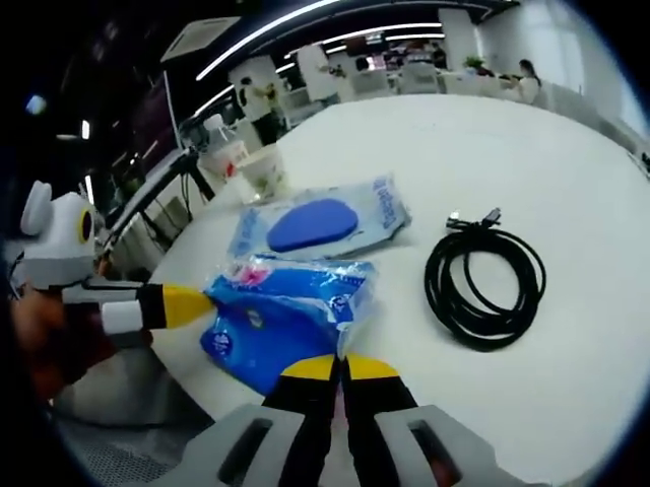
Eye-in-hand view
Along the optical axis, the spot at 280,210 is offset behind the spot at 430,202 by 2.3 in.
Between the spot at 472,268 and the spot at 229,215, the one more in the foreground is the spot at 472,268.
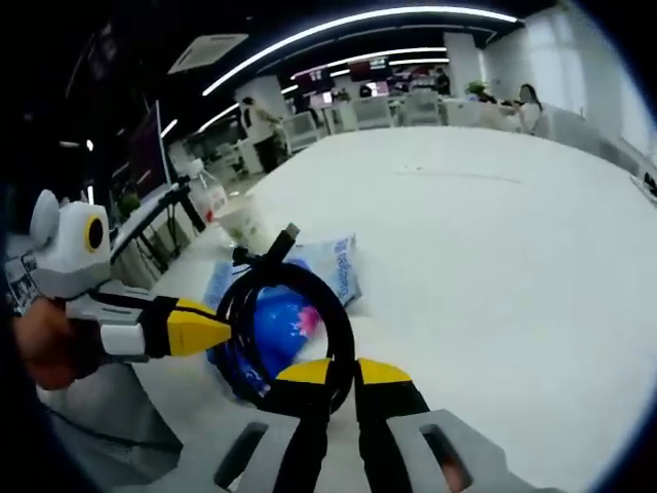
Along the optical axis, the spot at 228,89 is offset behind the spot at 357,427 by 114.9 in.
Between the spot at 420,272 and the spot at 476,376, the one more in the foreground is the spot at 476,376.
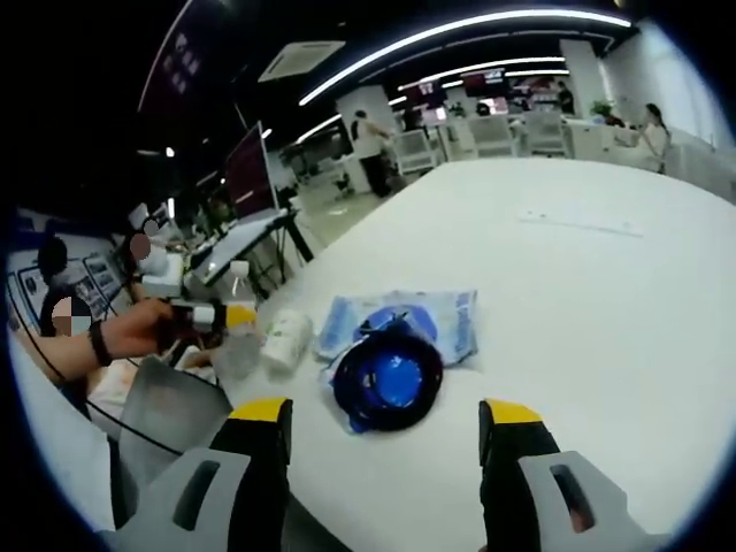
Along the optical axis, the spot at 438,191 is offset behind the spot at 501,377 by 20.0 in.
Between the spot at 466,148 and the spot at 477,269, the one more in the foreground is the spot at 477,269.
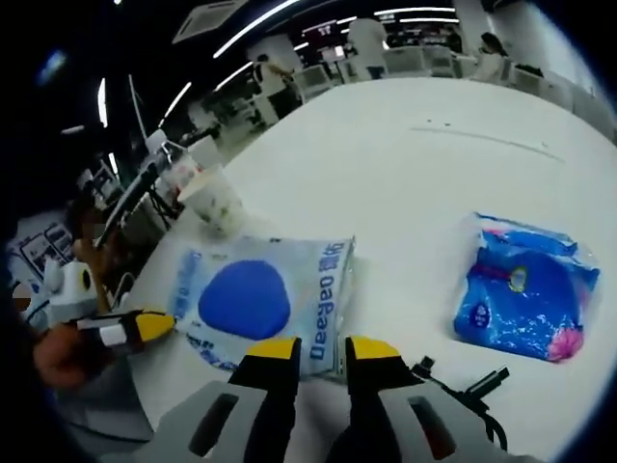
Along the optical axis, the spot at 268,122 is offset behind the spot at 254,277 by 116.0 in.
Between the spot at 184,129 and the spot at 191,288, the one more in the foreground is the spot at 191,288.
